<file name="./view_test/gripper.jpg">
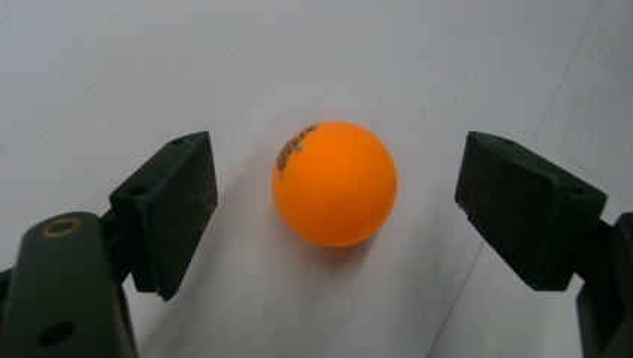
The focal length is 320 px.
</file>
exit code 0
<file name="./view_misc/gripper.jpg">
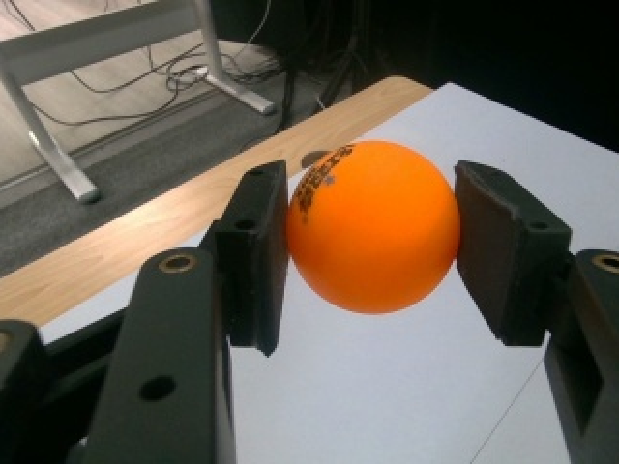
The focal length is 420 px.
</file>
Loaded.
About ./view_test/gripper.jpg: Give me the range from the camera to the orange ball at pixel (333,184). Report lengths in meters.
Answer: 0.088 m.
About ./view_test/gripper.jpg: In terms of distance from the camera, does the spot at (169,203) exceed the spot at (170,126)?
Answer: No.
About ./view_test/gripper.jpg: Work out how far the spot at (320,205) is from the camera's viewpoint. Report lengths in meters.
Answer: 0.090 m.
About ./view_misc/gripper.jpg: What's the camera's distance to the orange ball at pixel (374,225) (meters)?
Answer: 0.097 m.
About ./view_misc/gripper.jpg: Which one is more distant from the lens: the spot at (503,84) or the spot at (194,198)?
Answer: The spot at (503,84).
